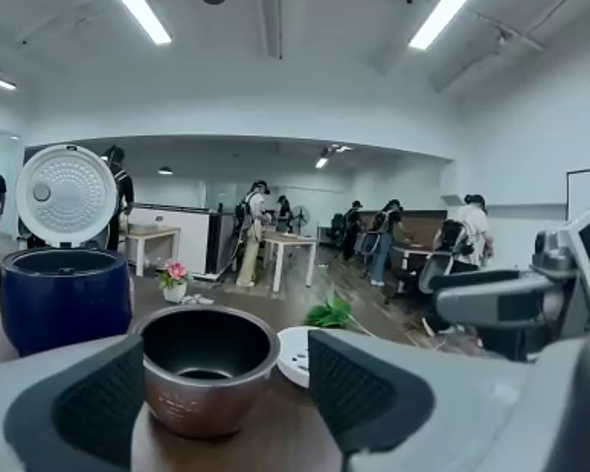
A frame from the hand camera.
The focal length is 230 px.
Question: Work out how far the white perforated steamer tray at column 295, row 350 is from the camera's viewpoint. No need to be exact.
Answer: Approx. 0.6 m.

Question: Looking at this photo, what's the depth of the spot at column 58, row 61? No need to be exact.
Answer: Approx. 2.1 m.

Question: What's the camera depth reading for the dark metal inner pot at column 208, row 363? No need to be exact.
Answer: Approx. 0.4 m.

